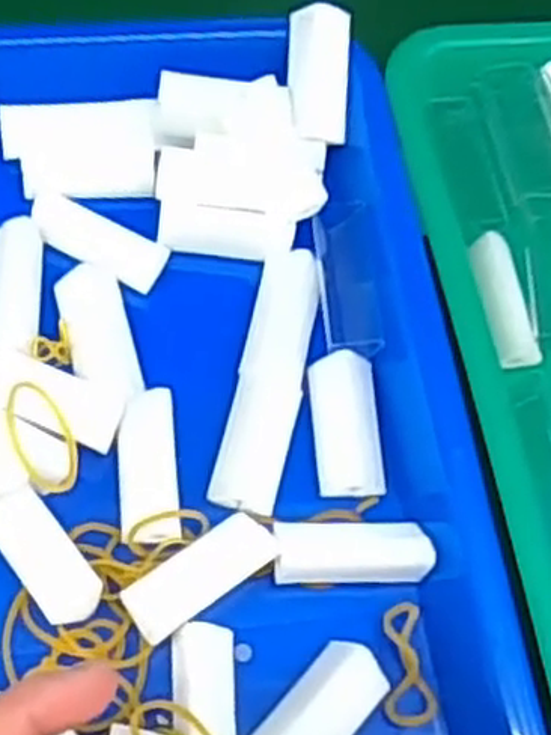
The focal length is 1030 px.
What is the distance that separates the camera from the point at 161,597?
296 millimetres

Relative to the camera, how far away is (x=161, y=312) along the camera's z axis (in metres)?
0.34

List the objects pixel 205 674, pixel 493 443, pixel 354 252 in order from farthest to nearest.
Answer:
pixel 354 252, pixel 493 443, pixel 205 674

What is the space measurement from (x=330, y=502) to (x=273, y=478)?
20 mm

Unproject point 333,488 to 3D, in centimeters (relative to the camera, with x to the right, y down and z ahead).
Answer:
(1.8, 3.8, 32.4)

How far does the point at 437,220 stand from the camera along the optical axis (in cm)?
35.1

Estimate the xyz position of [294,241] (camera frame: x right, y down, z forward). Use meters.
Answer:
(0.006, -0.042, 0.351)

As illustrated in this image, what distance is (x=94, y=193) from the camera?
1.149ft

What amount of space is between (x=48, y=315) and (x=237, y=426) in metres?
0.07

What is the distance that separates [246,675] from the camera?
29.9 cm

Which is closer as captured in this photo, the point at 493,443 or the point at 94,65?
the point at 493,443

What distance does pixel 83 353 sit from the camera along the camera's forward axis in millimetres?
330

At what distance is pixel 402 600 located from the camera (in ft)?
1.03

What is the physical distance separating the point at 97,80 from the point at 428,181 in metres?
0.12

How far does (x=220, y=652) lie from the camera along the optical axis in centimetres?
29.5

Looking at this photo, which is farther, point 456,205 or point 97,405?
point 456,205

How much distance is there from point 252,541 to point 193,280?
9.5 cm

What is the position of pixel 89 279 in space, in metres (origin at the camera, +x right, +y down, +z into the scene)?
(-0.062, -0.029, 0.339)

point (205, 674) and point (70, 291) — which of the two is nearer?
point (205, 674)

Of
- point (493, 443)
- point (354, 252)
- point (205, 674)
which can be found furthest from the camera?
point (354, 252)

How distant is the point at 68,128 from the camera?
1.165 feet

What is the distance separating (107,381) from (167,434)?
0.03m

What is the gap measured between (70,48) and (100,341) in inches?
4.42
